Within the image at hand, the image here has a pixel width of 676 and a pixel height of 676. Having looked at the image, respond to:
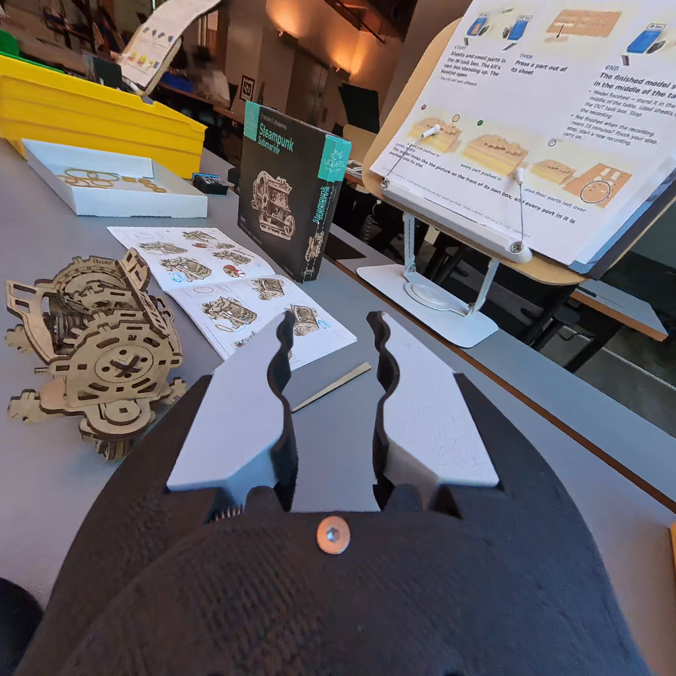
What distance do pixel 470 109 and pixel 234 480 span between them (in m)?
0.461

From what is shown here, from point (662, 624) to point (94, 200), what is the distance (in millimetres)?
637

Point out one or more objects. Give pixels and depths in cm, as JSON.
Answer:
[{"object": "open instruction booklet", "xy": [226, 285], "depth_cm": 31.8}, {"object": "white tray", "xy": [175, 205], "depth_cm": 42.0}, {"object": "document stand", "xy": [431, 292], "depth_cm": 48.0}, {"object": "dark kit box", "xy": [289, 197], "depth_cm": 35.6}, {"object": "thin wooden stick", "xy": [332, 386], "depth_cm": 24.9}, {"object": "model", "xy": [95, 351], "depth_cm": 13.1}]

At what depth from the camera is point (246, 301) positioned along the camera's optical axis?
0.995 feet

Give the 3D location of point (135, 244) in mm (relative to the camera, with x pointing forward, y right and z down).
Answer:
(330, -236, -109)

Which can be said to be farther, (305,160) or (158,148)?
(158,148)

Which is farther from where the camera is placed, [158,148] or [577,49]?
[158,148]

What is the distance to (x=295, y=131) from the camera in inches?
12.61

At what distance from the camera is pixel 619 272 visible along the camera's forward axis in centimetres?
323.3

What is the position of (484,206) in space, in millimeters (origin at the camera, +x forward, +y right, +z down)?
(328, 170, -153)

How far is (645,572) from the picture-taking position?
8.05 inches

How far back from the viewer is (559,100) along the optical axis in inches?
11.71

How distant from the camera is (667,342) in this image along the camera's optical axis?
3.946 metres

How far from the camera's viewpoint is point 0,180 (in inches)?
13.98

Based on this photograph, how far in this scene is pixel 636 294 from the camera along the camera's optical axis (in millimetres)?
3155

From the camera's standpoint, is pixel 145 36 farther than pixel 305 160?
Yes

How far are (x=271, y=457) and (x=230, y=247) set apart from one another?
0.395 meters

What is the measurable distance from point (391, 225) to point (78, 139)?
2.137 meters
